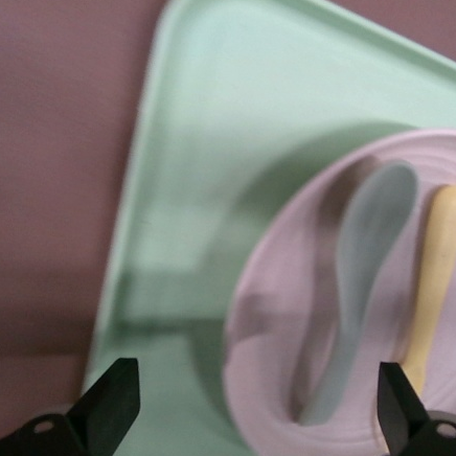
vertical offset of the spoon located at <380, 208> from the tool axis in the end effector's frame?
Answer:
2.8 in up
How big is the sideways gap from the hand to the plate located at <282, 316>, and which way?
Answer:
0.4 in right
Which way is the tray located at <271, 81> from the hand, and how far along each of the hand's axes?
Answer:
0.2 in right, 4.9 in up, 0.7 in forward
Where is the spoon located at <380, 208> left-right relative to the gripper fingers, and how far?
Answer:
2.1 in right
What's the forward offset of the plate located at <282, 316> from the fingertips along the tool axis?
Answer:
1.3 in
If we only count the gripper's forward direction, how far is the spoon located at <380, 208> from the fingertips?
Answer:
0.9 in
